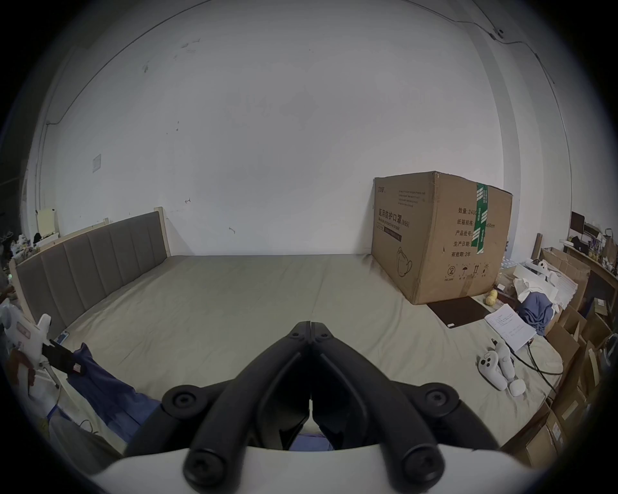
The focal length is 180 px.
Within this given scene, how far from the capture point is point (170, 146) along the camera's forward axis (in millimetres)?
946

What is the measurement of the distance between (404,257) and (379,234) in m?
0.33

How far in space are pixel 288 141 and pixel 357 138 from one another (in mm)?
428

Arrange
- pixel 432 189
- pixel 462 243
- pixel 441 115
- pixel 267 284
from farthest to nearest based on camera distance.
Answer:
pixel 441 115
pixel 267 284
pixel 462 243
pixel 432 189

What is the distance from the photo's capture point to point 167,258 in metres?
1.11

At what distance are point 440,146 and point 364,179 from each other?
0.68 m

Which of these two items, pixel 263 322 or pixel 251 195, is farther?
pixel 251 195

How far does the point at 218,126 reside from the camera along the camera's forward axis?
93.4 cm

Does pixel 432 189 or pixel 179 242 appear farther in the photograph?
pixel 179 242

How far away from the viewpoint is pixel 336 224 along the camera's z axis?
1155 mm

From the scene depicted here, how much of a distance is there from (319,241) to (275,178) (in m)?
0.49

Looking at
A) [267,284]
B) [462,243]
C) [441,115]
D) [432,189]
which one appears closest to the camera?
[432,189]

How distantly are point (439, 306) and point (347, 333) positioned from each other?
41.0 centimetres

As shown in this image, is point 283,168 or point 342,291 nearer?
point 342,291

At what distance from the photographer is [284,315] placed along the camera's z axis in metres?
0.59

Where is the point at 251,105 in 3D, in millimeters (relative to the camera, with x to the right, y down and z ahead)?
(-364, -907, 898)

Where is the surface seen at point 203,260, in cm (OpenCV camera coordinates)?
(-68.9, 8.3, 107.7)

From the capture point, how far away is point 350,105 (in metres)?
0.91

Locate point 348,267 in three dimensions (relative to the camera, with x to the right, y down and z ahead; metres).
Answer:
(0.219, 0.108, 0.983)

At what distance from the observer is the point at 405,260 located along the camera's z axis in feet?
2.33

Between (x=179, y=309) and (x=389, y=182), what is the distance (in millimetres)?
1122

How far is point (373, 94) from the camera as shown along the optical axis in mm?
872

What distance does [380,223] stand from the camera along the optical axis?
1.01 m
